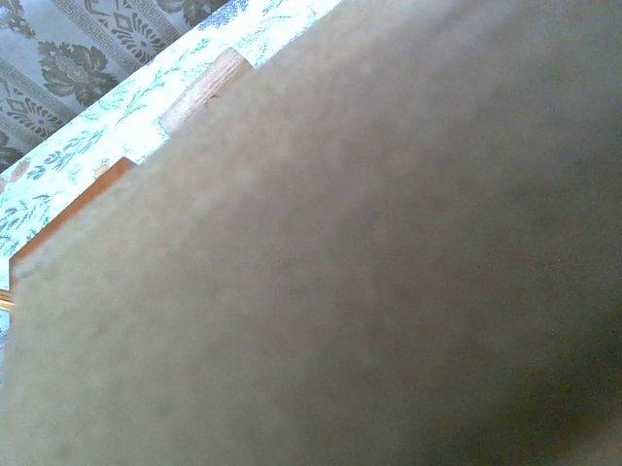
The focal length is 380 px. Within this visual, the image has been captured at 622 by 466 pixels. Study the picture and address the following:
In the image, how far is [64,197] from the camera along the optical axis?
0.322 meters

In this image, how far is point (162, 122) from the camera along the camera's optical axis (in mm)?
255

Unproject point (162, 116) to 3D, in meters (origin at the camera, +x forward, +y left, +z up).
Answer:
(0.257, 0.104, 0.080)

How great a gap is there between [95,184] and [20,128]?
0.209 metres

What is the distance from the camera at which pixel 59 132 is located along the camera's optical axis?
38.3 cm

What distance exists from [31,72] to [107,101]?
0.073m

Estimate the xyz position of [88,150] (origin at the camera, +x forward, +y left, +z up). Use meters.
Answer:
(0.338, 0.203, 0.075)

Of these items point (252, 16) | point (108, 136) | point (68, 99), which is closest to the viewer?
point (252, 16)

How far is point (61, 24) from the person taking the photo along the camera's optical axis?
1.098 ft

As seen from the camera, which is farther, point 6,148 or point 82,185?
point 6,148

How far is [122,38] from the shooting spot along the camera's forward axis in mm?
357

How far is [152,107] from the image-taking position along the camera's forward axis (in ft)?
1.057

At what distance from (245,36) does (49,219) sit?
0.225m

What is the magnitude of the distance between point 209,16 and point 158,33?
56mm

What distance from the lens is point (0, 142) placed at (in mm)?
399

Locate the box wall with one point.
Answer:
(369,272)

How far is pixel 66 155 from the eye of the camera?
1.161ft
